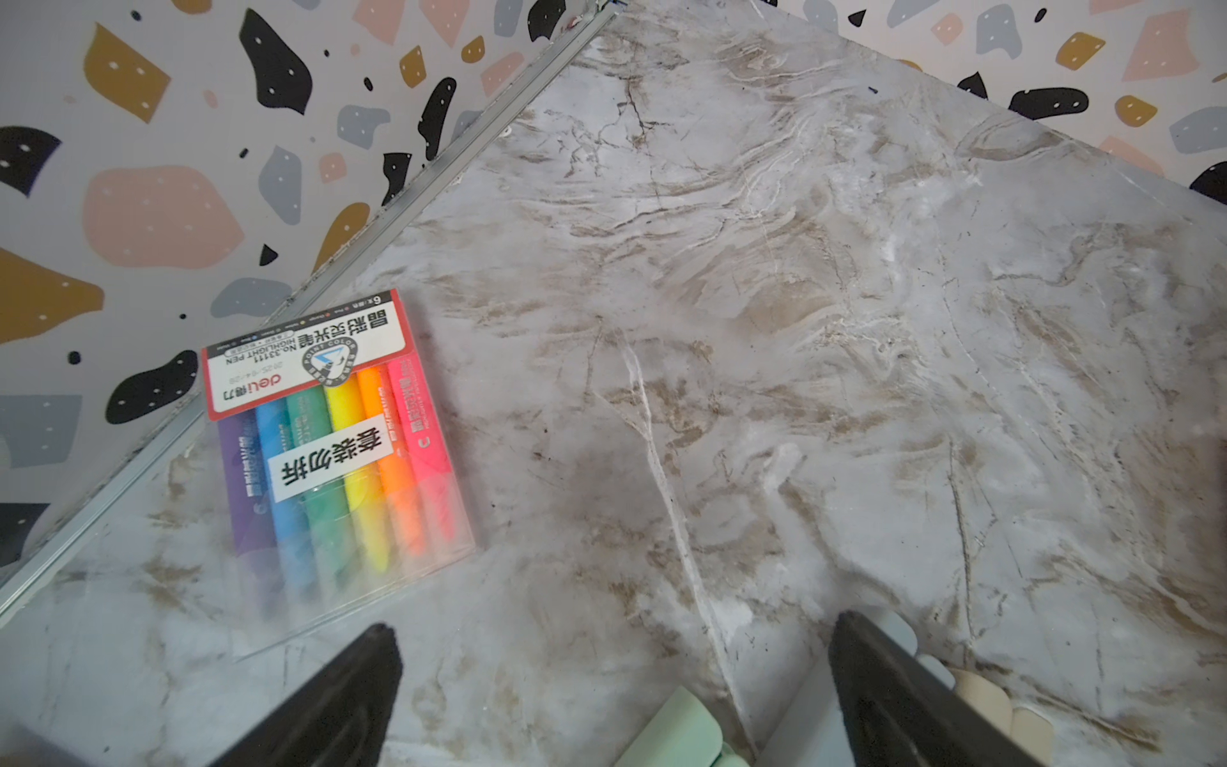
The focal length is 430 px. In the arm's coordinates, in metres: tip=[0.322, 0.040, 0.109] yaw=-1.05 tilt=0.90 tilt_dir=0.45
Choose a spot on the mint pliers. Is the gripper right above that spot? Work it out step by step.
Mint pliers: pixel (671, 730)
Going straight down, the gripper lands at: (586, 627)
Error right in the image ≈ 0.030 m
Error up in the image ≈ -0.030 m
Image right, in the arm's axes = (cos(yaw), sin(yaw)) = (cos(-1.05), sin(-1.05)) = (0.498, -0.867)
Image up, in the arm's axes = (-sin(yaw), cos(yaw)) = (0.867, 0.498)
Move = error right × image right + error up × image up = 0.030 × (0.498, -0.867) + (-0.030) × (0.867, 0.498) = (-0.011, -0.041) m
Target = tip + move = (0.322, 0.040) + (-0.011, -0.041) = (0.311, -0.001) m
Distance to move = √((-0.011)² + (-0.041)²) = 0.042 m
Lined up (within 0.02 m)? 0.042 ≥ 0.02, so no
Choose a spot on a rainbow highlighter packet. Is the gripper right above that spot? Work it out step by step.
Rainbow highlighter packet: pixel (332, 452)
Going straight down, the gripper lands at: (586, 627)
Error right in the image ≈ -0.116 m
Error up in the image ≈ 0.068 m
Image right, in the arm's axes = (cos(yaw), sin(yaw)) = (cos(-1.05), sin(-1.05)) = (0.498, -0.867)
Image up, in the arm's axes = (-sin(yaw), cos(yaw)) = (0.867, 0.498)
Move = error right × image right + error up × image up = -0.116 × (0.498, -0.867) + 0.068 × (0.867, 0.498) = (0.001, 0.134) m
Target = tip + move = (0.322, 0.040) + (0.001, 0.134) = (0.323, 0.174) m
Distance to move = √(0.001² + 0.134²) = 0.134 m
Lined up (within 0.02 m)? 0.134 ≥ 0.02, so no
